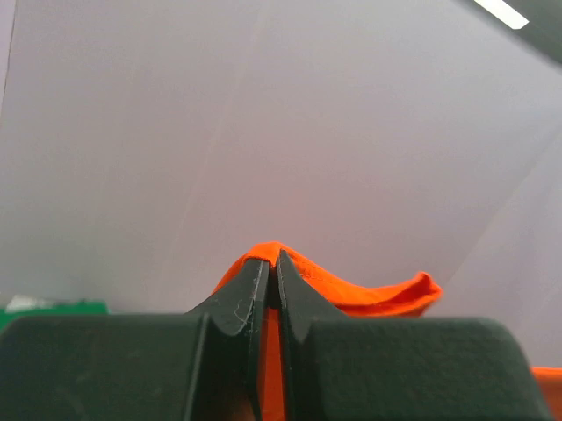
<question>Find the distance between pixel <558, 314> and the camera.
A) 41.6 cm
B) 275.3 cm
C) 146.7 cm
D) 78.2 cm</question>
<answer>D) 78.2 cm</answer>
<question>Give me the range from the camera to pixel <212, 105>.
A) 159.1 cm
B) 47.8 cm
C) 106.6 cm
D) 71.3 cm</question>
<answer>D) 71.3 cm</answer>
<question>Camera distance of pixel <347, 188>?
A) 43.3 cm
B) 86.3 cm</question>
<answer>B) 86.3 cm</answer>
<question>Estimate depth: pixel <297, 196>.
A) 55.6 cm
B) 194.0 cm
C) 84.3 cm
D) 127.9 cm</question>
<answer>C) 84.3 cm</answer>
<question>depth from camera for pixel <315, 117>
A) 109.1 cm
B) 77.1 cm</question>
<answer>B) 77.1 cm</answer>
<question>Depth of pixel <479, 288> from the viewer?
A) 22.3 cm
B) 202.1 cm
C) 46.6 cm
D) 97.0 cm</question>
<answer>D) 97.0 cm</answer>
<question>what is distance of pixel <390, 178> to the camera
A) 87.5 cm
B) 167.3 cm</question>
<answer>A) 87.5 cm</answer>
